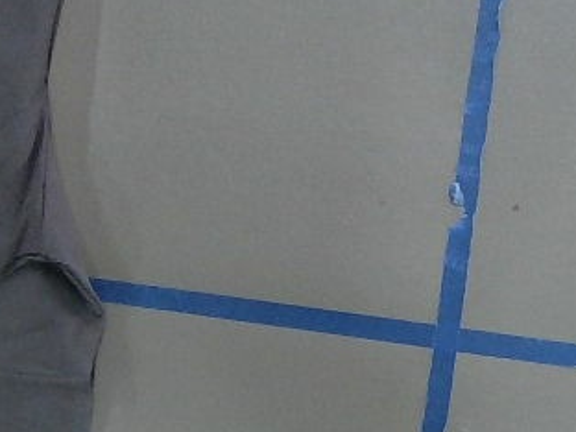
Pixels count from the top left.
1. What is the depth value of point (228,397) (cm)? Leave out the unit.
36.1
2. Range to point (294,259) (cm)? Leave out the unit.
35.7
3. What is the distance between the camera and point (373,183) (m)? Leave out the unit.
0.352
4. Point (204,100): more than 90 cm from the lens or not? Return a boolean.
false
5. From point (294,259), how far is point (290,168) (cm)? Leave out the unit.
3.8
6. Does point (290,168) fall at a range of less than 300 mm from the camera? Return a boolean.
false
